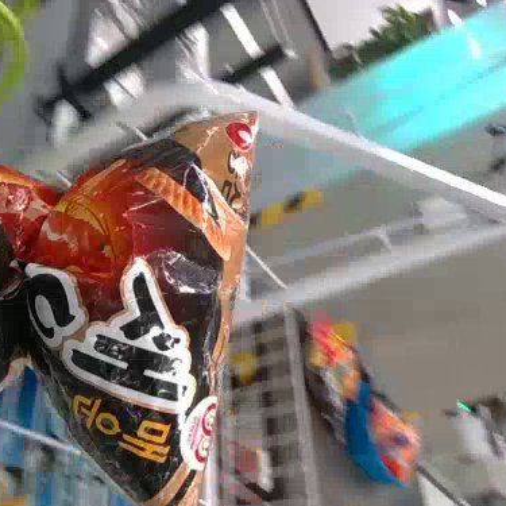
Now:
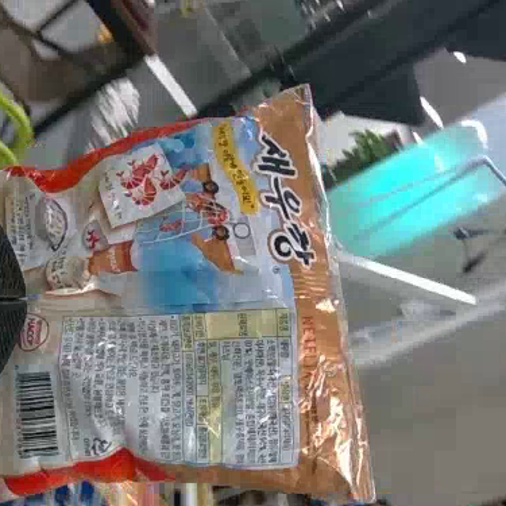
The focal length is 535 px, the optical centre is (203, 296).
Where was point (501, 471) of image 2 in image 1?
[497, 371]
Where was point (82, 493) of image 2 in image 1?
hidden
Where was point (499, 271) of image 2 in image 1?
out of view
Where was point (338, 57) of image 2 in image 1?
out of view
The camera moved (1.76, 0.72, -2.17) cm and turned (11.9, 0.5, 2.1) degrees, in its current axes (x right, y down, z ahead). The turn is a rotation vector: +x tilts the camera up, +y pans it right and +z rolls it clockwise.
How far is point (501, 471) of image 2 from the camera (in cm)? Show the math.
Same point in image 1: (497, 371)
Lens distortion: small
With the camera's turn undone = (497, 371) rotated by (-11.9, -0.5, -2.1) degrees = (510, 477)
Shift in x = 510 − 501 = 9 px, too small to triangulate
Depth by eye ≈ 174.3 cm
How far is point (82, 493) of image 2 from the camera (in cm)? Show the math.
Same point in image 1: hidden, so can't triangulate
Depth by eye ≈ 44.4 cm
